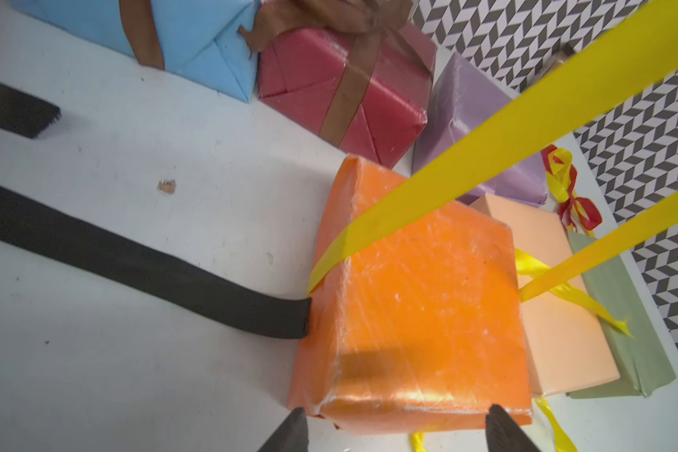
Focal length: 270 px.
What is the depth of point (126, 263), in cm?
15.5
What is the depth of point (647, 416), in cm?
37.3
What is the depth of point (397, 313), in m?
0.139
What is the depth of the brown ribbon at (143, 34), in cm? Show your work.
True span: about 2.1 cm
Edges: (127, 38), (156, 31)
Apparent span = sqrt((156 - 127)^2 + (38 - 31)^2) = 30 px
Depth = focal length * true span / apparent span = 270 * 2.1 / 30 = 18.9 cm
